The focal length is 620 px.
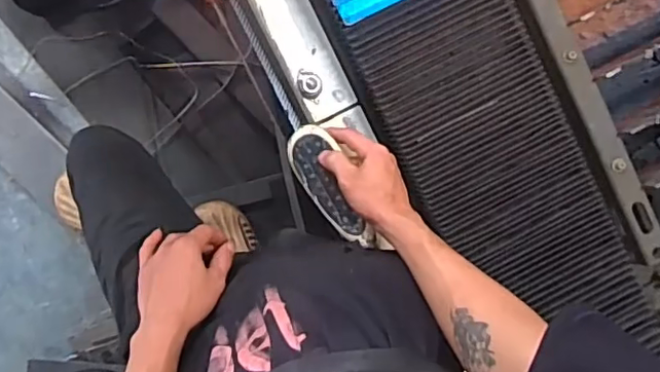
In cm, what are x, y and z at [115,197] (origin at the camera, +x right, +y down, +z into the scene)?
(-27.2, 1.5, 78.0)

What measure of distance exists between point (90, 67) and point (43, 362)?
717 mm

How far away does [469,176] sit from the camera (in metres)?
0.792

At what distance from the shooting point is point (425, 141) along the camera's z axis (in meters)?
0.783

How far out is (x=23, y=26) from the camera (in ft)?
4.691

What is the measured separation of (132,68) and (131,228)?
33.64 inches

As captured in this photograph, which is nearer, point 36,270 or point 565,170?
point 565,170

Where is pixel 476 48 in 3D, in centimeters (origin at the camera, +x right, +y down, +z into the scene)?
(18.7, -17.6, 78.7)

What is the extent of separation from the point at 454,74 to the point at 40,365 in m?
1.245

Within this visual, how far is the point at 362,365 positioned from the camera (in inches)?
20.26

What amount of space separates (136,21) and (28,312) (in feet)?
2.453

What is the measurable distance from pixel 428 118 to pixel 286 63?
19.3 cm

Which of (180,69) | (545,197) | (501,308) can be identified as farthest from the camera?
(180,69)

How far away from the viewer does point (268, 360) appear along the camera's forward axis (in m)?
0.520

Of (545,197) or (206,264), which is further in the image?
(545,197)

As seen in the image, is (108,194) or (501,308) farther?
(108,194)

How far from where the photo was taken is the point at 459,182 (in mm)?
790

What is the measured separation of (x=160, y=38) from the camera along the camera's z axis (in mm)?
1463

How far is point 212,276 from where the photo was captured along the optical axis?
2.117ft

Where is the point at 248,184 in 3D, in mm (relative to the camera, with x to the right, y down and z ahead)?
(-200, -4, 1503)

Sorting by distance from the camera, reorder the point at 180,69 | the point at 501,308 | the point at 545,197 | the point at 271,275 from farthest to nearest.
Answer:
the point at 180,69
the point at 545,197
the point at 271,275
the point at 501,308

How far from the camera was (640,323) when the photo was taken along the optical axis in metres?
0.813

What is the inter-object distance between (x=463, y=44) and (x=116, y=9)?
0.960m
